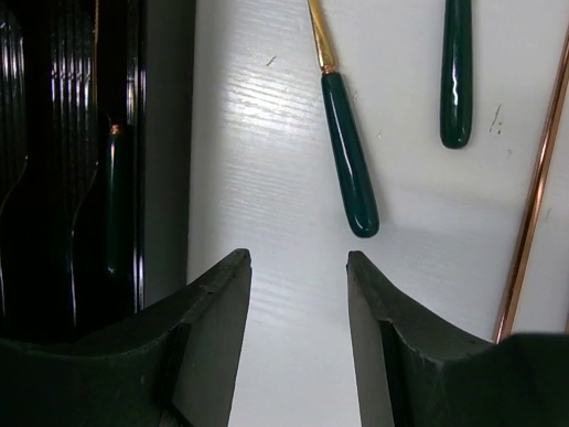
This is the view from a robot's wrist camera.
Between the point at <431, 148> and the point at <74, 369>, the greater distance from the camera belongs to the point at <431, 148>.
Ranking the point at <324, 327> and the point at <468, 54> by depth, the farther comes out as the point at <324, 327>.
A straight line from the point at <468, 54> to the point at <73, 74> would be 20.3 cm long.
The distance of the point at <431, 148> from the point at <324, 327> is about 11.4 cm.
